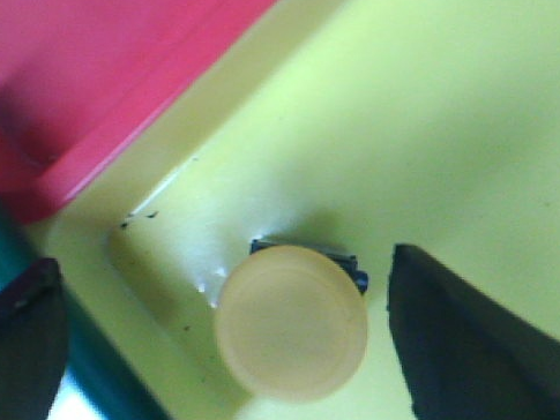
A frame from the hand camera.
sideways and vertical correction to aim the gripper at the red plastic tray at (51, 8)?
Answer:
78 mm left and 37 mm up
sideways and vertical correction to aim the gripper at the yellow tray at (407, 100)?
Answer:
67 mm right and 9 mm up
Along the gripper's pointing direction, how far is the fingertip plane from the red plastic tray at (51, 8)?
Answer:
154 mm
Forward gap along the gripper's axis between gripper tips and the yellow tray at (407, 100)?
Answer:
111 mm
